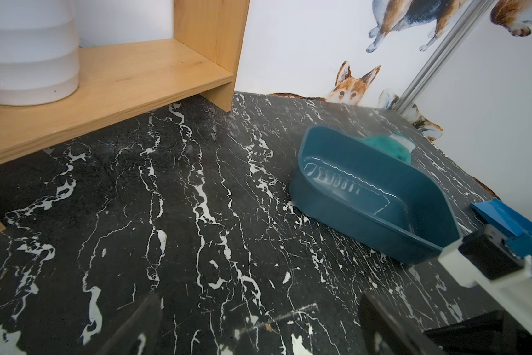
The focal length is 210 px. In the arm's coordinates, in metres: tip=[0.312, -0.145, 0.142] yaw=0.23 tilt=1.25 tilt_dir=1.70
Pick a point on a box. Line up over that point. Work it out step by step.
Box: at (374, 196)
Where the gripper would land: (218, 352)
Error right in the picture ≈ 0.255 m
Error up in the picture ≈ 0.225 m
Picture right, in the arm's axes = (cos(yaw), sin(yaw)) = (cos(0.23), sin(0.23)) = (0.974, 0.228)
Picture up, in the arm's axes = (-sin(yaw), cos(yaw)) = (-0.228, 0.974)
Move = error right * picture right + error up * picture up = 0.255 * (0.974, 0.228) + 0.225 * (-0.228, 0.974) = (0.197, 0.277) m
New position = tip + move = (0.312, -0.145) + (0.197, 0.277) = (0.509, 0.132) m
Distance to move = sqrt(0.197^2 + 0.277^2) = 0.340 m
Lined up already (within 0.02 m)? 0.340 >= 0.02, so no
